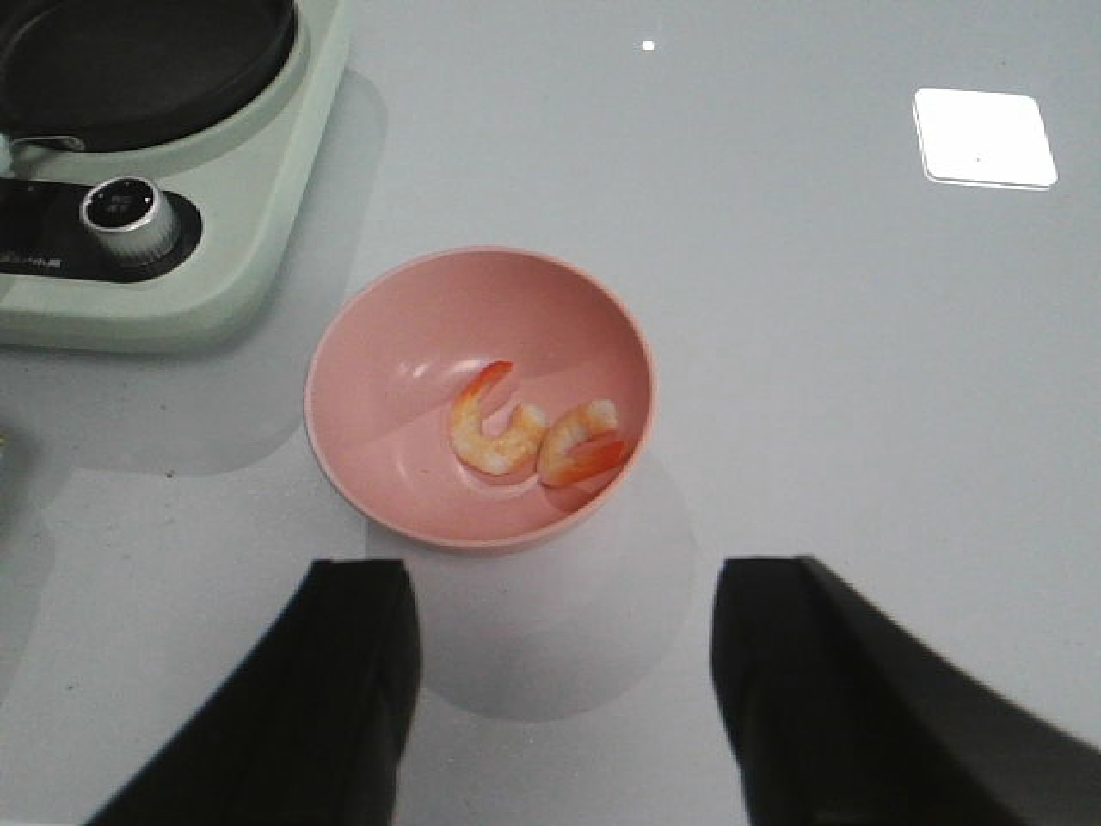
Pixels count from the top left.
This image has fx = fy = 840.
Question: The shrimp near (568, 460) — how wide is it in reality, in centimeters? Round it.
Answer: About 4 centimeters

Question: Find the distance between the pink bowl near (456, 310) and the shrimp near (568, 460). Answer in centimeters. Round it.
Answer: About 8 centimeters

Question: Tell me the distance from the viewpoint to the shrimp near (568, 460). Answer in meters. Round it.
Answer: About 0.36 meters

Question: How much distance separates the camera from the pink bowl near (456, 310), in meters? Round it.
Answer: About 0.37 meters

